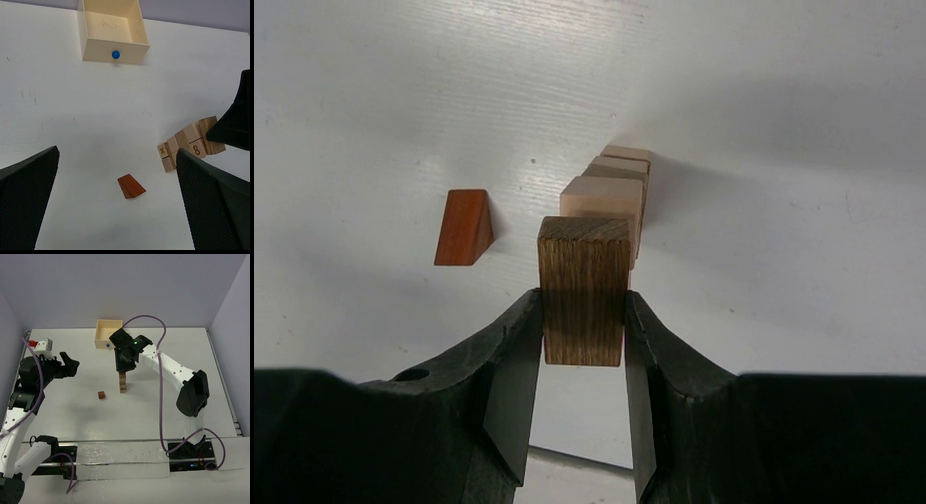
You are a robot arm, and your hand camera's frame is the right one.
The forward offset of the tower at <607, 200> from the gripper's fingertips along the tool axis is 3.1 cm.
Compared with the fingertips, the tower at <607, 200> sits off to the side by 0.8 cm to the right.
